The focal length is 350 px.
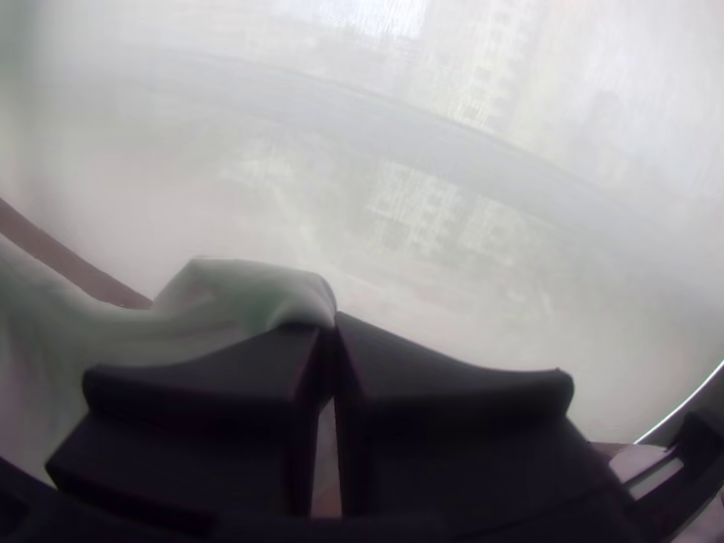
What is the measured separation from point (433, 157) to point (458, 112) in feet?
0.19

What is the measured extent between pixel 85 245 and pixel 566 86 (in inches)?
23.80

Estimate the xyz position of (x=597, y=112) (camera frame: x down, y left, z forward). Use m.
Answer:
(-0.167, -0.274, 0.293)

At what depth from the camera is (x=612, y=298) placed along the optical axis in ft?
1.23

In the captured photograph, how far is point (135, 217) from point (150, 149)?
95 millimetres

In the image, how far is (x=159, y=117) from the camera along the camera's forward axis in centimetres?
36.0

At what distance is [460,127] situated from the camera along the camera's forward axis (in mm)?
335

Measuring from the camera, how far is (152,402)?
0.04 metres

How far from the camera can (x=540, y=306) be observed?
39.0 centimetres

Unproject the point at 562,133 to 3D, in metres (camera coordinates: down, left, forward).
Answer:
(-0.145, -0.228, 0.316)

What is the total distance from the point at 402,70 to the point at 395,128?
63 mm

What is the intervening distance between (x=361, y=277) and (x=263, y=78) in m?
0.26

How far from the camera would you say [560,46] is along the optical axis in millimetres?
266

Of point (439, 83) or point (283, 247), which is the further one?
point (283, 247)

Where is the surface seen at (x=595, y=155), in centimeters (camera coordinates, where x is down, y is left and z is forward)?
(-12.3, -27.6, 31.7)

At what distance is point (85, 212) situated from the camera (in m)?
0.37

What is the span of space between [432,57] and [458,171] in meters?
0.13

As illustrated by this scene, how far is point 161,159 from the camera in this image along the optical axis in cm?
38.2

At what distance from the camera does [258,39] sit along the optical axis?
31.1cm
